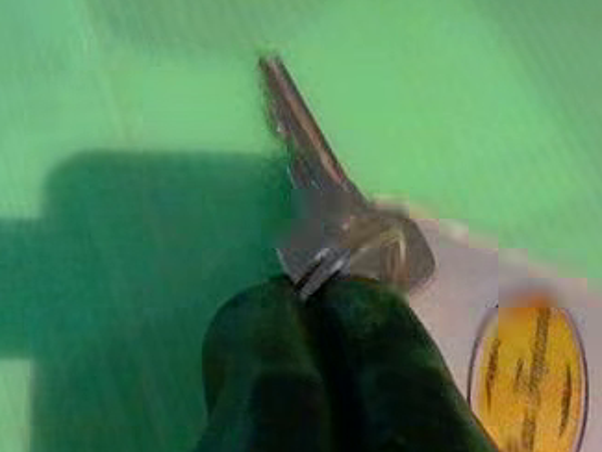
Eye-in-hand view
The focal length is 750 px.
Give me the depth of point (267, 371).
7.4 centimetres
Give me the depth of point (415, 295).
11.5 centimetres
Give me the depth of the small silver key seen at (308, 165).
12.4 centimetres
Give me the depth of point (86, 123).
12.1 centimetres
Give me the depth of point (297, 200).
12.1 centimetres
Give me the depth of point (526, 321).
12.0 centimetres
